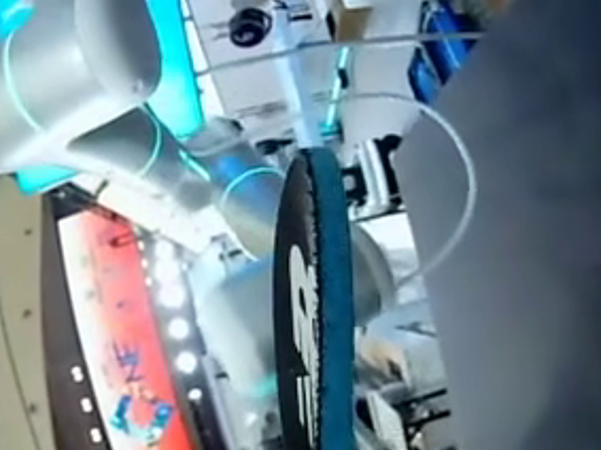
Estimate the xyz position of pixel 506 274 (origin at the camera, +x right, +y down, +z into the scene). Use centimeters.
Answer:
(29.3, 6.1, 59.3)

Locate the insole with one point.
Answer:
(328, 327)

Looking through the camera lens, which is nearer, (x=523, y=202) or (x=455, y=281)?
(x=523, y=202)

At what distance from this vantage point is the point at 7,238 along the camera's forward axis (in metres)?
5.373

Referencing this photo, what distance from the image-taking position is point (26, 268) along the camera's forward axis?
17.682 feet

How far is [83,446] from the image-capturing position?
543.6 cm

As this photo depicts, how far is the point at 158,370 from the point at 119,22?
270.40 inches

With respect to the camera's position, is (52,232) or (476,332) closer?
(476,332)

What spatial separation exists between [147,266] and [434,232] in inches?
250.11

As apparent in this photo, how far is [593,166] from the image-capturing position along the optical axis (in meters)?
0.367

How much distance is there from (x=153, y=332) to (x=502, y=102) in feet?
21.989

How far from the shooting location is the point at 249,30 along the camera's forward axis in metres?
3.182

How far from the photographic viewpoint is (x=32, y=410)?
4.690m

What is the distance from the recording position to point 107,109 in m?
0.327

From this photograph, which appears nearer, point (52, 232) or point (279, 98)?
point (279, 98)

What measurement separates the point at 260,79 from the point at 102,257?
396.3 cm

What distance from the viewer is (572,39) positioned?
35.2 cm

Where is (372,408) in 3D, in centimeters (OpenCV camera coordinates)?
(40.4, 102.6, 235.0)
